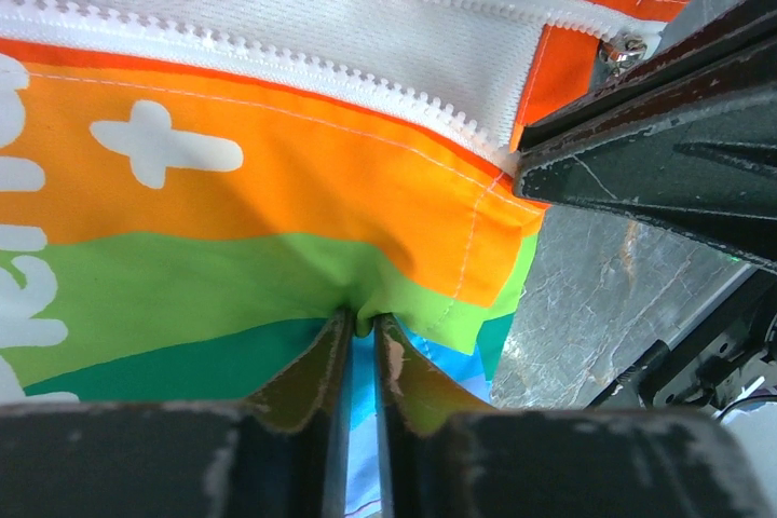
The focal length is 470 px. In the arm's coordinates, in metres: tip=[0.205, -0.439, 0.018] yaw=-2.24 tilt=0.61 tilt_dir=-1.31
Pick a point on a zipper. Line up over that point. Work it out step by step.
Zipper: at (50, 22)
Going straight down, the gripper lands at: (361, 318)
Offset right in the image ≈ -0.066 m
Offset up in the image ≈ 0.083 m
Image right, in the arm's axes = (cos(yaw), sin(yaw)) = (cos(-2.24), sin(-2.24)) = (-0.620, -0.784)
Image up, in the arm's axes = (-sin(yaw), cos(yaw)) = (0.784, -0.620)
Move = offset right × image right + offset up × image up = -0.066 × (-0.620, -0.784) + 0.083 × (0.784, -0.620) = (0.106, 0.000) m
Goal = tip + move = (0.205, -0.439) + (0.106, 0.000) = (0.311, -0.439) m
Length of the move = √(0.106² + 0.000²) = 0.106 m
Already lined up (within 0.02 m)? 0.106 ≥ 0.02, so no
